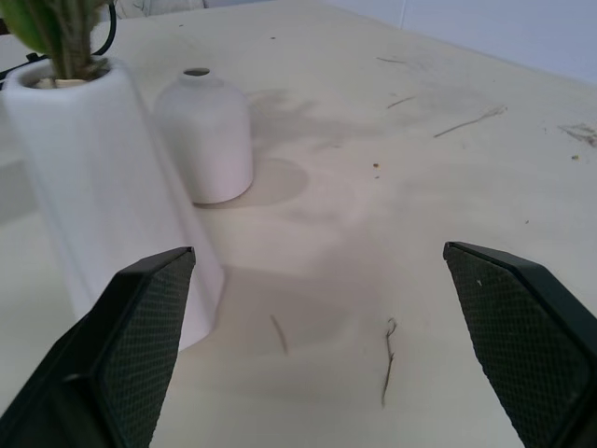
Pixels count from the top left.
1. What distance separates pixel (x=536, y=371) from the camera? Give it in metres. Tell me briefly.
In camera coordinates, pixel (x=536, y=371) has a depth of 0.066 m.
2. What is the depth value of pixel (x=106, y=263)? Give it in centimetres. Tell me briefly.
The z-distance from the camera to pixel (x=106, y=263) is 15.6 cm.
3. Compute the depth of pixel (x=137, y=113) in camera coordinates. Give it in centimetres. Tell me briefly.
In camera coordinates, pixel (x=137, y=113) has a depth of 13.6 cm.
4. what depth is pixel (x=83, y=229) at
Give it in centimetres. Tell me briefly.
Pixel (x=83, y=229) has a depth from the camera of 14.5 cm.
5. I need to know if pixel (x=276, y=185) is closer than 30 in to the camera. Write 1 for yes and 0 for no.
1
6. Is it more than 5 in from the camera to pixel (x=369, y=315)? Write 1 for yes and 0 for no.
1
